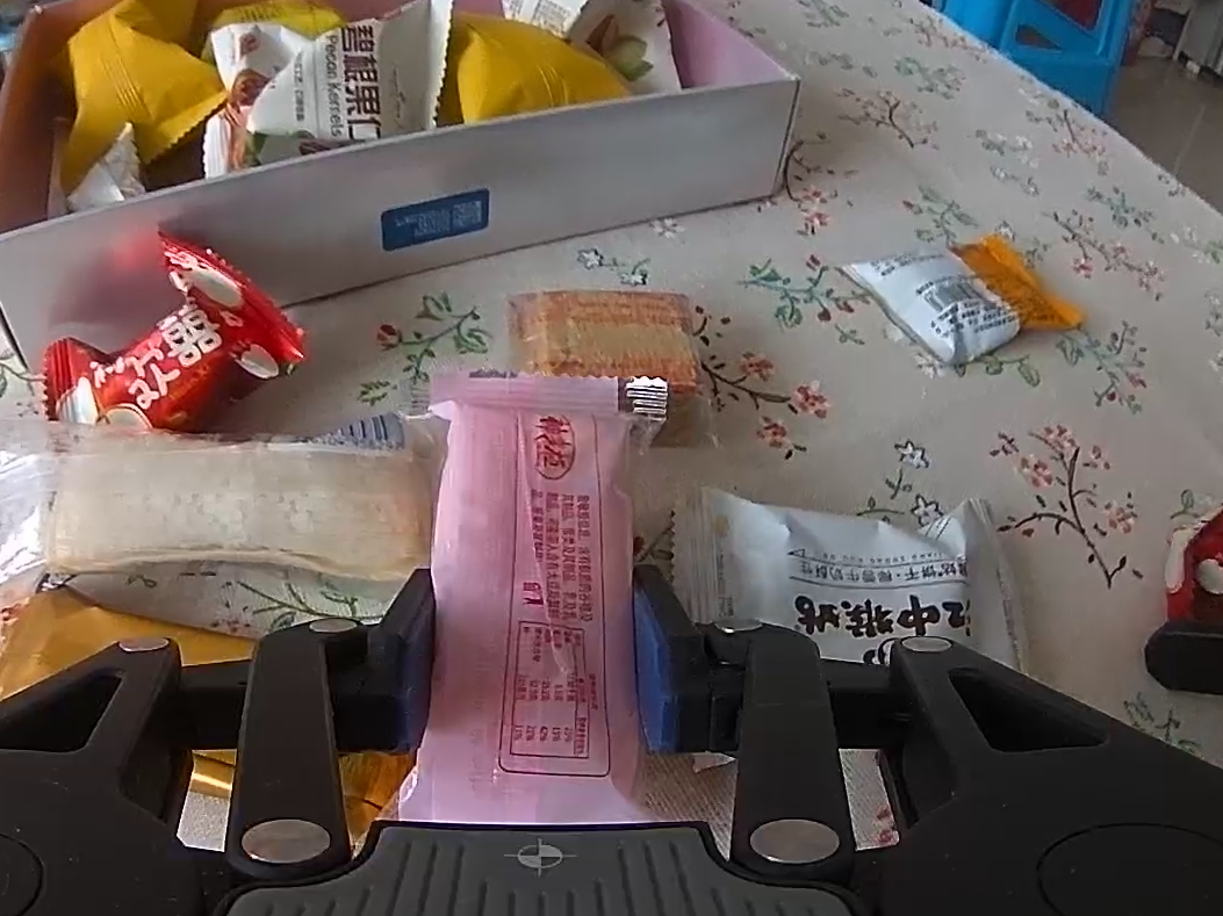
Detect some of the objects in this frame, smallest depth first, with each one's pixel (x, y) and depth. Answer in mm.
- white snack packet: [857, 586]; 161 mm
- brown wrapped cracker: [620, 334]; 205 mm
- white snack packet: [116, 178]; 244 mm
- white snack packet: [935, 297]; 244 mm
- white snack packet: [247, 57]; 244 mm

